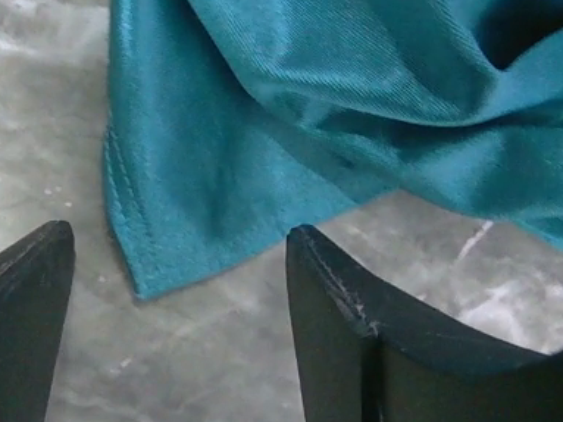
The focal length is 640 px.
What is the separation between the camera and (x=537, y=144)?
143mm

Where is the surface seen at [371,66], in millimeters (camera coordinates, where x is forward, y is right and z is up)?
(141, 19, 32)

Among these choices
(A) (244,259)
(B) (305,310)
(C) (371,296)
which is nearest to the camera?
(C) (371,296)

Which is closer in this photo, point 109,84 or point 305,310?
point 305,310

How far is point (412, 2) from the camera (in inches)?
5.18

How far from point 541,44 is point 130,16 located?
0.292 ft

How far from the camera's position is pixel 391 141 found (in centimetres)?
15.1

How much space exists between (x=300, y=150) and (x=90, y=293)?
6.3 cm

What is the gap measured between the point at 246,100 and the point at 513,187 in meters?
0.064

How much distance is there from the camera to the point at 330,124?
151 mm

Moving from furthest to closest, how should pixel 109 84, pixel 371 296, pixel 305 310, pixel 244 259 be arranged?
pixel 244 259, pixel 109 84, pixel 305 310, pixel 371 296

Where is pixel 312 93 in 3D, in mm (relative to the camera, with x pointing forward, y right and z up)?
(143, 6, 26)

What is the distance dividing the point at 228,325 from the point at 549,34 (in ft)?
0.339

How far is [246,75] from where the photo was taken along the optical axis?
142 mm

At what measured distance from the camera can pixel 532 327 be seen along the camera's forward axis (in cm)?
20.1

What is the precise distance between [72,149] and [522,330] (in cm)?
14.0

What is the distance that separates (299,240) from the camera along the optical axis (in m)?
0.133

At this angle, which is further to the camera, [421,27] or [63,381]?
[63,381]

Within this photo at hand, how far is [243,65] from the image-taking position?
140 mm

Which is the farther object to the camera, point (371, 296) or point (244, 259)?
point (244, 259)

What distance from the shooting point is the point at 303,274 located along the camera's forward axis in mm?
126

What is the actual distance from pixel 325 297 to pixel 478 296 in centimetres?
10.2

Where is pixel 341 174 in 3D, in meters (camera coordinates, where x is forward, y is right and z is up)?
(0.167, 0.015, 0.010)
